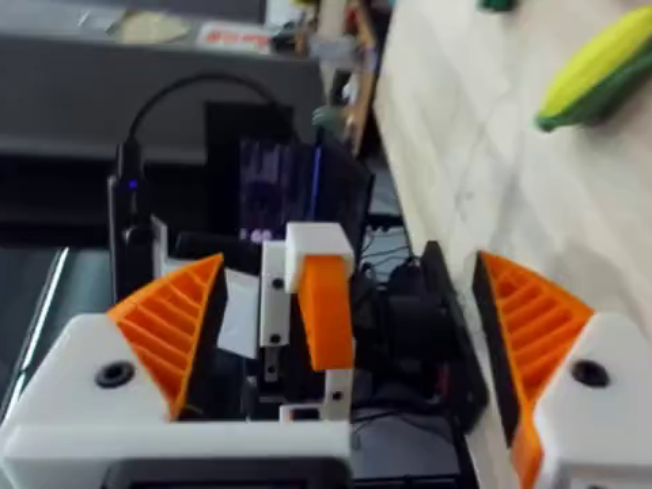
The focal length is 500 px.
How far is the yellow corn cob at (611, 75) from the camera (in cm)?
27.6
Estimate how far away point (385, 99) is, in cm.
83.3
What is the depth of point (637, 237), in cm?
26.4
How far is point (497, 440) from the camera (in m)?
0.40
